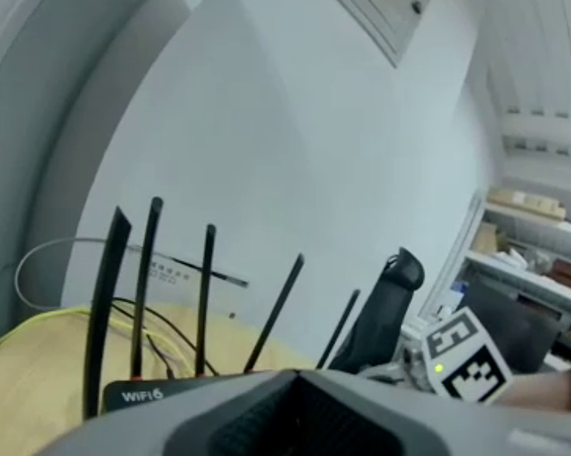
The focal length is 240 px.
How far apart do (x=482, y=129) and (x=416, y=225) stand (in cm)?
112.4

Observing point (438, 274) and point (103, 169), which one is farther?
point (438, 274)

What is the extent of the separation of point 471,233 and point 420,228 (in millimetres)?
714

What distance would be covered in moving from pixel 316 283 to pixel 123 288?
51.3 centimetres

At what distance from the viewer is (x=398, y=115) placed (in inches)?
27.39

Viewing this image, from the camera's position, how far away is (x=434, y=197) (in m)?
1.294

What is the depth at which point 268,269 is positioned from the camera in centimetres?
60.2

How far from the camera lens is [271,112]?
0.509 m

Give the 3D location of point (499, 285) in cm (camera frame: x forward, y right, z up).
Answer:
(154.2, 178.0, -43.2)

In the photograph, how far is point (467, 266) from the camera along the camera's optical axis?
1.673 m

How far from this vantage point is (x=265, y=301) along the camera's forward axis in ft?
2.037

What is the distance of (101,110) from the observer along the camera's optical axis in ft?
1.353

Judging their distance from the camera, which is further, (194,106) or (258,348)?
(194,106)

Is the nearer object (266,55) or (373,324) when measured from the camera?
(266,55)

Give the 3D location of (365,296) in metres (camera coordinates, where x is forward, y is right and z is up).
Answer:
(0.833, 0.300, -0.251)

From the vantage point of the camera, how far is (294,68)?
0.506 m

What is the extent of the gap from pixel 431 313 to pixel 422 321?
0.742 feet

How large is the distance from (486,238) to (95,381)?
2.154 meters

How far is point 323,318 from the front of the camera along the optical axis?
0.750 meters

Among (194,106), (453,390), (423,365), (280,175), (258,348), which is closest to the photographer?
(453,390)

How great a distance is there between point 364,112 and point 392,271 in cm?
69.2

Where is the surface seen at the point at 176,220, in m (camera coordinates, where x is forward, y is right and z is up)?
(0.469, -0.225, 0.018)

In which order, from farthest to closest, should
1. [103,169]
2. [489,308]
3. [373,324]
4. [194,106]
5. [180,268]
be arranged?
1. [489,308]
2. [373,324]
3. [180,268]
4. [194,106]
5. [103,169]
